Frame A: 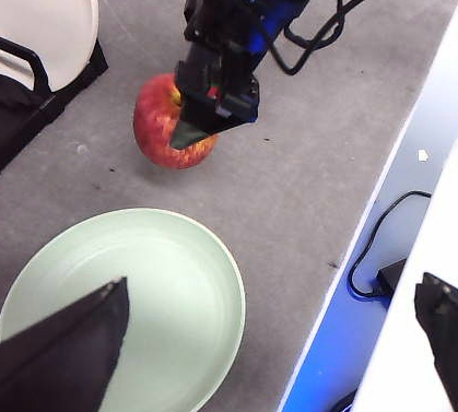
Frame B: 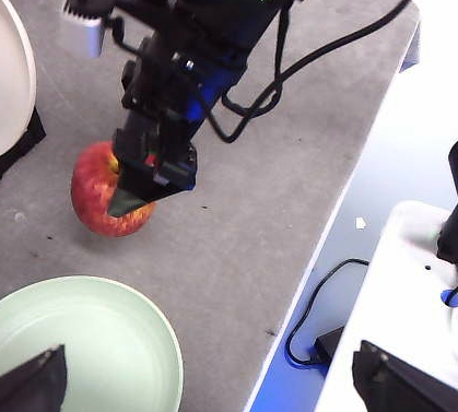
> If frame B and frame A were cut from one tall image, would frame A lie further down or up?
down
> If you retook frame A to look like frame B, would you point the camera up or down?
up
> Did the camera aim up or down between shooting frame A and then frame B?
up
